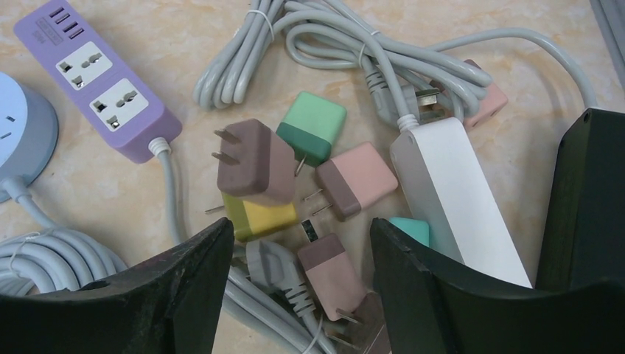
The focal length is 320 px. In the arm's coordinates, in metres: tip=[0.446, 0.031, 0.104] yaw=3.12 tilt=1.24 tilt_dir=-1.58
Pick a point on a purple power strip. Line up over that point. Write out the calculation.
Purple power strip: at (131, 118)
Where the gripper would land: (308, 240)
Gap right in the picture ≈ -0.131 m
Gap up in the picture ≈ 0.090 m
Picture right, in the arm's axes = (cos(yaw), sin(yaw)) = (cos(3.12), sin(3.12)) = (-1.000, 0.022)
Picture up, in the arm's axes = (-sin(yaw), cos(yaw)) = (-0.022, -1.000)
Move = gap right * picture right + gap up * picture up = -0.131 * (-1.000, 0.022) + 0.090 * (-0.022, -1.000) = (0.129, -0.093) m
Goal = tip + move = (0.446, 0.031) + (0.129, -0.093) = (0.575, -0.062) m
Length of the move = sqrt(0.129^2 + (-0.093)^2) = 0.159 m
Lined up to begin with (within 0.02 m)? 0.159 >= 0.02, so no
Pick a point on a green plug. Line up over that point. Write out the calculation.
Green plug: at (311, 125)
Where the gripper would land: (308, 240)
Gap right in the picture ≈ 0.001 m
Gap up in the picture ≈ 0.084 m
Picture right, in the arm's axes = (cos(yaw), sin(yaw)) = (cos(3.12), sin(3.12)) = (-1.000, 0.022)
Picture up, in the arm's axes = (-sin(yaw), cos(yaw)) = (-0.022, -1.000)
Move = gap right * picture right + gap up * picture up = 0.001 * (-1.000, 0.022) + 0.084 * (-0.022, -1.000) = (-0.003, -0.084) m
Goal = tip + move = (0.446, 0.031) + (-0.003, -0.084) = (0.443, -0.053) m
Length of the move = sqrt((-0.003)^2 + (-0.084)^2) = 0.084 m
Lined up to begin with (within 0.02 m)? 0.084 >= 0.02, so no
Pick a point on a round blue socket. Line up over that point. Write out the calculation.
Round blue socket: at (29, 122)
Where the gripper would land: (308, 240)
Gap right in the picture ≈ -0.211 m
Gap up in the picture ≈ 0.089 m
Picture right, in the arm's axes = (cos(yaw), sin(yaw)) = (cos(3.12), sin(3.12)) = (-1.000, 0.022)
Picture up, in the arm's axes = (-sin(yaw), cos(yaw)) = (-0.022, -1.000)
Move = gap right * picture right + gap up * picture up = -0.211 * (-1.000, 0.022) + 0.089 * (-0.022, -1.000) = (0.209, -0.094) m
Goal = tip + move = (0.446, 0.031) + (0.209, -0.094) = (0.655, -0.063) m
Length of the move = sqrt(0.209^2 + (-0.094)^2) = 0.229 m
Lined up to begin with (within 0.02 m)? 0.229 >= 0.02, so no
